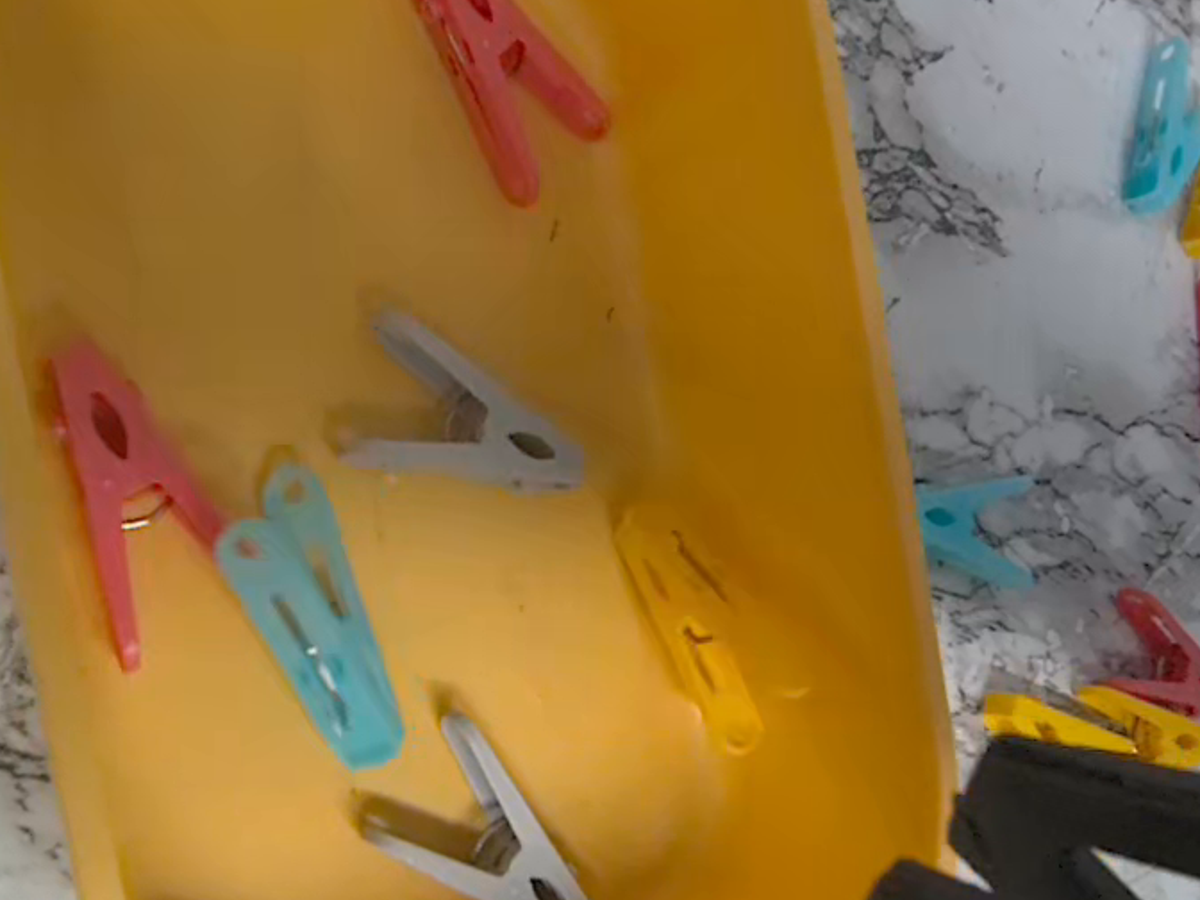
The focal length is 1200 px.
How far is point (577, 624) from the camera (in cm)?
26.6
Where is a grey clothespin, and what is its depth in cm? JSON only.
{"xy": [499, 447], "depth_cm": 25.1}
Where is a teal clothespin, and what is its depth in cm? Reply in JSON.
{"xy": [284, 565], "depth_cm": 22.9}
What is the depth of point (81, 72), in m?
0.220
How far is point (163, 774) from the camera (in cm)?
22.2
